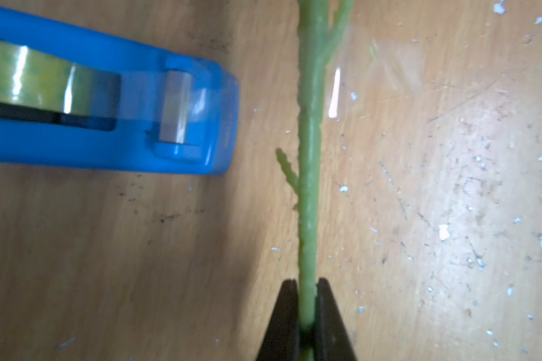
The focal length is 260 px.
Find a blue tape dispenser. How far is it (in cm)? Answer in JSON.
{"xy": [44, 92], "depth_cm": 8.6}
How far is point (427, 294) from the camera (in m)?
0.14
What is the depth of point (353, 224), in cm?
13.6
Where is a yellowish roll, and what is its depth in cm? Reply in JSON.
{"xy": [15, 83], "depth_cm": 8.1}
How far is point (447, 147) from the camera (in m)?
0.14
